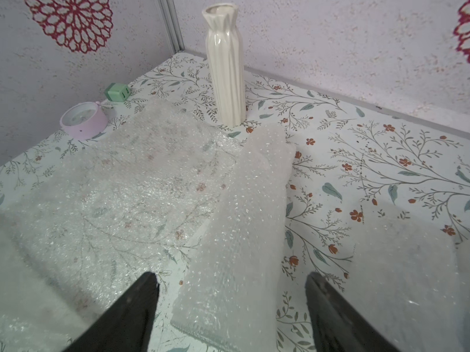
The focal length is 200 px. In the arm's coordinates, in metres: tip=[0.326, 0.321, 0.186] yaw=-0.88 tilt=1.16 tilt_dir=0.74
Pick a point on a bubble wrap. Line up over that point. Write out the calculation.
Bubble wrap: at (226, 299)
Spot straight below the gripper: (245, 311)
Error right in the image ~ -0.016 m
Error up in the image ~ 0.007 m
Image right, in the arm's axes = (cos(yaw), sin(yaw)) = (cos(-0.88), sin(-0.88)) = (0.637, -0.771)
Image up, in the arm's axes = (-sin(yaw), cos(yaw)) = (0.771, 0.637)
Move = error right * image right + error up * image up = -0.016 * (0.637, -0.771) + 0.007 * (0.771, 0.637) = (-0.005, 0.017) m
New position = tip + move = (0.326, 0.321) + (-0.005, 0.017) = (0.321, 0.338) m
Length of the move = sqrt((-0.005)**2 + 0.017**2) = 0.018 m
Lined up before moving (within 0.02 m)? 0.018 < 0.02, so yes
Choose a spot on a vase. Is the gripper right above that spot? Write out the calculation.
Vase: at (225, 53)
Spot straight below the gripper: (245, 311)
Error right in the image ~ -0.015 m
Error up in the image ~ 0.303 m
Image right, in the arm's axes = (cos(yaw), sin(yaw)) = (cos(-0.88), sin(-0.88)) = (0.637, -0.771)
Image up, in the arm's axes = (-sin(yaw), cos(yaw)) = (0.771, 0.637)
Move = error right * image right + error up * image up = -0.015 * (0.637, -0.771) + 0.303 * (0.771, 0.637) = (0.224, 0.205) m
New position = tip + move = (0.326, 0.321) + (0.224, 0.205) = (0.550, 0.526) m
Length of the move = sqrt(0.224**2 + 0.205**2) = 0.304 m
Lined up (within 0.02 m)? 0.304 >= 0.02, so no
